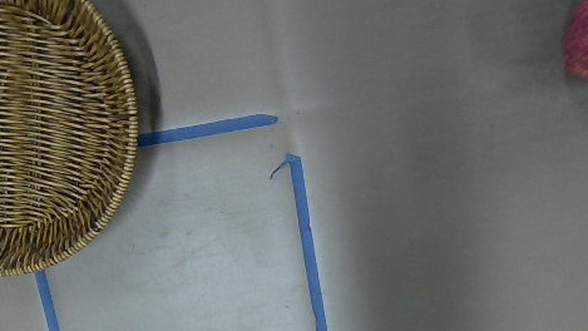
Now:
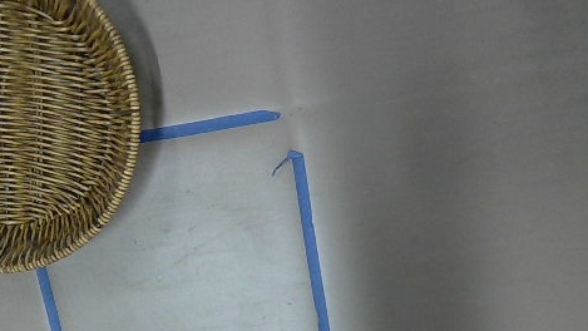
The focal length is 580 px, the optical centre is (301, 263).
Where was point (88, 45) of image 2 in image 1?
[86, 49]
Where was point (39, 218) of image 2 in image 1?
[37, 222]
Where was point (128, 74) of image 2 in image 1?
[126, 78]
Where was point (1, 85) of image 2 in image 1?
[0, 89]
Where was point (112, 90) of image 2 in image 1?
[110, 94]
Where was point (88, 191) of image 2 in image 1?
[86, 194]
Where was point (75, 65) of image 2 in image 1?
[73, 69]
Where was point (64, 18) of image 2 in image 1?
[62, 22]
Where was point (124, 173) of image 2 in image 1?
[122, 177]
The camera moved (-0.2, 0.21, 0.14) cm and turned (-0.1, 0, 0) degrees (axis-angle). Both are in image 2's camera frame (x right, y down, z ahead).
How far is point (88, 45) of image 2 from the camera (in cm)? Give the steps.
Same point in image 1: (86, 49)
Lens distortion: small
With the camera's turn undone = (86, 49) rotated by (0.1, 0, 0) degrees = (86, 48)
Parallax in y = 48 - 45 = 3 px, too small to triangulate
Estimated depth ≈ 44.1 cm
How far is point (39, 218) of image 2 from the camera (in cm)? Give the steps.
Same point in image 1: (37, 222)
Lens distortion: small
With the camera's turn undone = (37, 222) rotated by (0.1, 0, 0) degrees = (37, 221)
Parallax in y = 221 - 218 = 3 px, too small to triangulate
Estimated depth ≈ 48.0 cm
